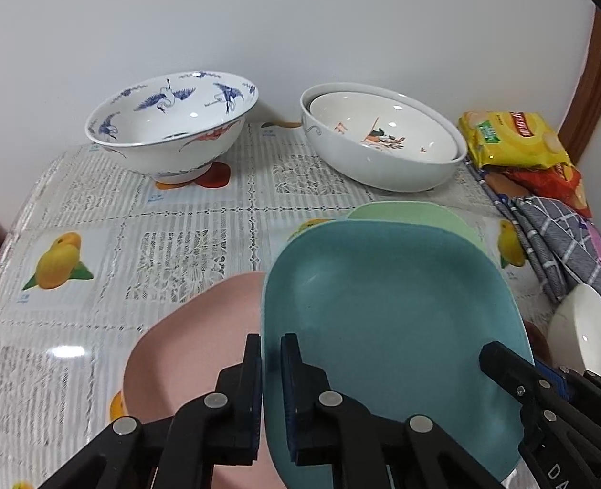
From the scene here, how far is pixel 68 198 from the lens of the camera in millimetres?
261

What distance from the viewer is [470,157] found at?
0.38 metres

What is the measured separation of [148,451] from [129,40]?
415 millimetres

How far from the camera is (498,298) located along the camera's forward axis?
142 millimetres

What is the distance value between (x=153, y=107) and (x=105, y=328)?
0.890 feet

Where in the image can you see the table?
[84, 271]

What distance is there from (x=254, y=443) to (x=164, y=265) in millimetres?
192

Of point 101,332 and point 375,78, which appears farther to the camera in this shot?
point 375,78

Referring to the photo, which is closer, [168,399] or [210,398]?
[210,398]

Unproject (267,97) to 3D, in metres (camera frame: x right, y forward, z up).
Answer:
(-0.041, 0.369, 0.203)

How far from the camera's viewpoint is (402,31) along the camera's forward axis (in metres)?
0.31

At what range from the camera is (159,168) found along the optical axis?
0.23 metres

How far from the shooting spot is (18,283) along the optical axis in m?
0.18

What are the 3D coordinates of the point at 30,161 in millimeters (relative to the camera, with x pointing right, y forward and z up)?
(-443, 321, 154)

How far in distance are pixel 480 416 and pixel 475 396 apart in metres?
0.01

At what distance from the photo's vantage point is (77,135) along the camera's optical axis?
0.33 m

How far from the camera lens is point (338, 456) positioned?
0.192 feet

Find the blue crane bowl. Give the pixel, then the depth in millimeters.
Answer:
[174,123], 324 millimeters

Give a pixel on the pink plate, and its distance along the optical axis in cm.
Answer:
(189, 357), 17.2 cm

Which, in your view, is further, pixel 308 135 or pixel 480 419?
pixel 308 135
